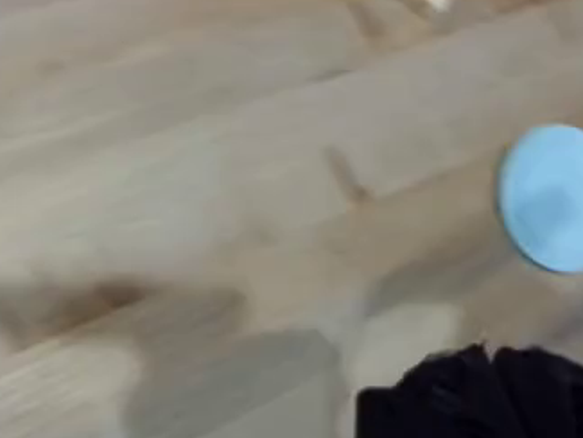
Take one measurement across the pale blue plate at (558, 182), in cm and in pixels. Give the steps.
Real size ≈ 11.2 cm
Edges: (562, 126), (562, 271)
Size in pixels = 271 − 126 = 145 px
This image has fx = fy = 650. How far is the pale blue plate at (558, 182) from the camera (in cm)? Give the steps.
Distance from the camera = focal length × real size / size in pixels = 650 × 11.2 / 145 = 50.2 cm
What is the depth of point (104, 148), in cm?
39.1
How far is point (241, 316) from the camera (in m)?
0.41
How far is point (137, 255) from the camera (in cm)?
39.2
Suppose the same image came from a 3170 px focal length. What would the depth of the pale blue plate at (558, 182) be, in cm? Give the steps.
Distance from the camera = focal length × real size / size in pixels = 3170 × 11.2 / 145 = 244.9 cm
